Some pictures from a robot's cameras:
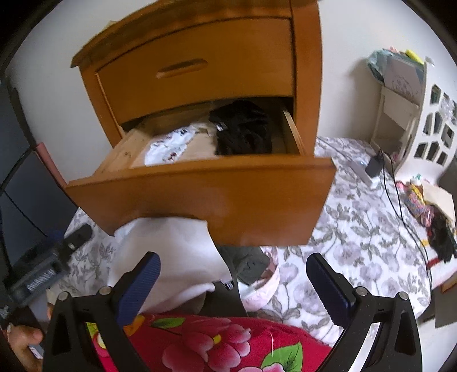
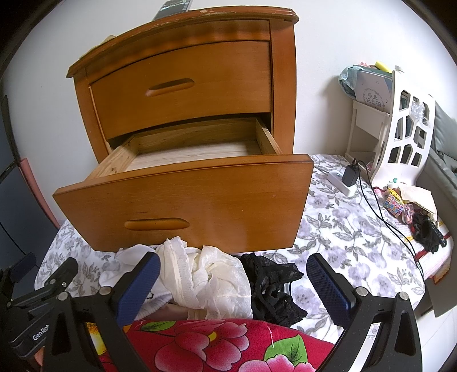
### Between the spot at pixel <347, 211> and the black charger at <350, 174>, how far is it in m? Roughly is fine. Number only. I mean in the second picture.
0.12

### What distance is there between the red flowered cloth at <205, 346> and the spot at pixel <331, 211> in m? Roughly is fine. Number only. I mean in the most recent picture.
0.48

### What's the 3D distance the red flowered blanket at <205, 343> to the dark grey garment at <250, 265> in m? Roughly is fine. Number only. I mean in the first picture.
0.21

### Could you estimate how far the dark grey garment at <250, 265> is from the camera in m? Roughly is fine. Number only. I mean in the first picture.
0.32

